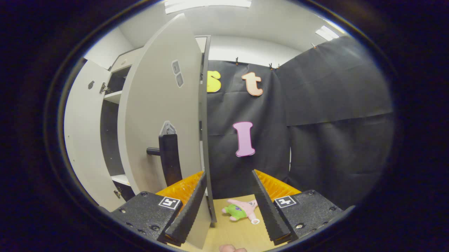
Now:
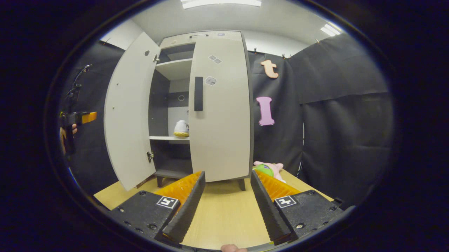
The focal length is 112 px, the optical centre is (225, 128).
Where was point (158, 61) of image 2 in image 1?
[106, 90]
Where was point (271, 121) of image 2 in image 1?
[251, 151]
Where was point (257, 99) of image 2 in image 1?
[234, 126]
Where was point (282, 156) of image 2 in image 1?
hidden
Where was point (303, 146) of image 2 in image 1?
[289, 172]
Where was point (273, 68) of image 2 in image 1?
[257, 82]
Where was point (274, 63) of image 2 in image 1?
[258, 76]
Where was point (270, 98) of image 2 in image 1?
[251, 123]
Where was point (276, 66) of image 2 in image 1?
[261, 80]
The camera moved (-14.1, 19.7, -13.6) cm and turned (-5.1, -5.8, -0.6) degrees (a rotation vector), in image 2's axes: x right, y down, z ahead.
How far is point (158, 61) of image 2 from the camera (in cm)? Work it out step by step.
Match in image 1: (106, 90)
Lens distortion: too large to triangulate
Depth by eye ≈ 43.5 cm
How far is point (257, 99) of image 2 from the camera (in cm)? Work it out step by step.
Match in image 1: (234, 126)
Lens distortion: too large to triangulate
Depth by eye ≈ 96.6 cm
